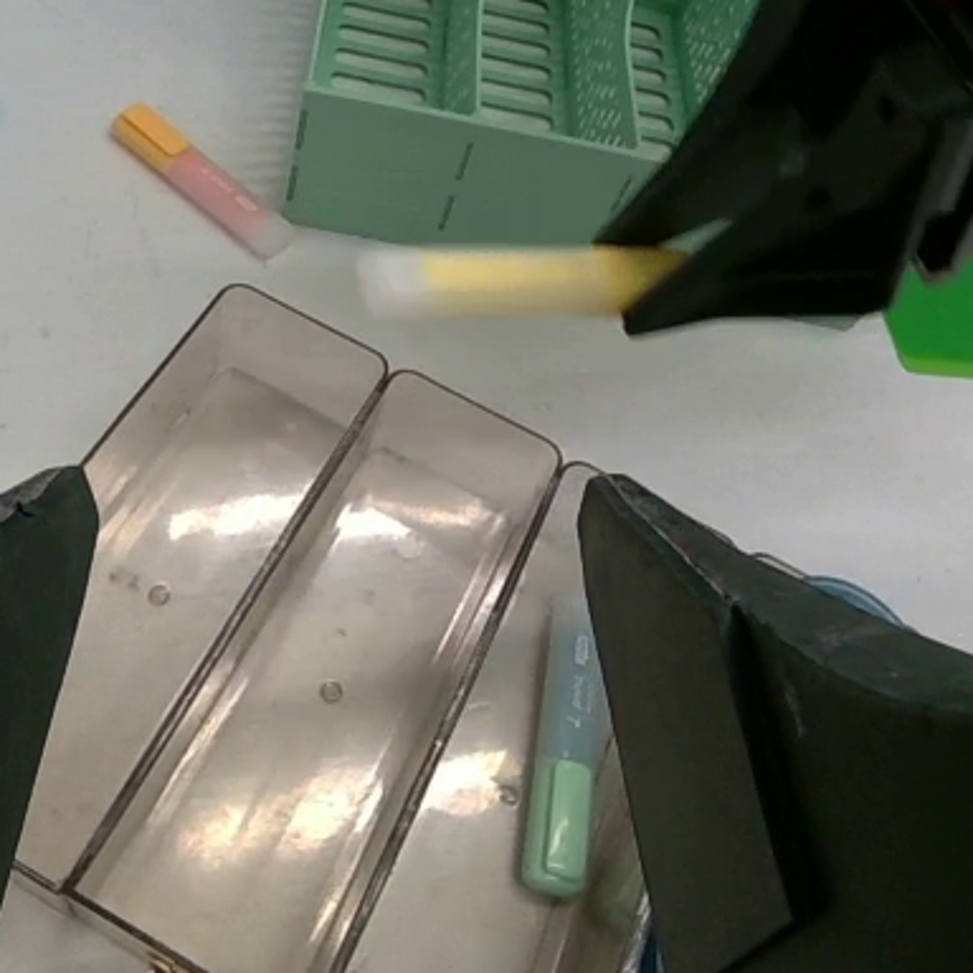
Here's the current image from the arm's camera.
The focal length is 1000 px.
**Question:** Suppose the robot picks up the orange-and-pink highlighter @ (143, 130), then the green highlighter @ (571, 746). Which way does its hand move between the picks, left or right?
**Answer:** right

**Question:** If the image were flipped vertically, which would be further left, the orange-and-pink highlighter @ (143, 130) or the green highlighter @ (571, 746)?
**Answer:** the orange-and-pink highlighter

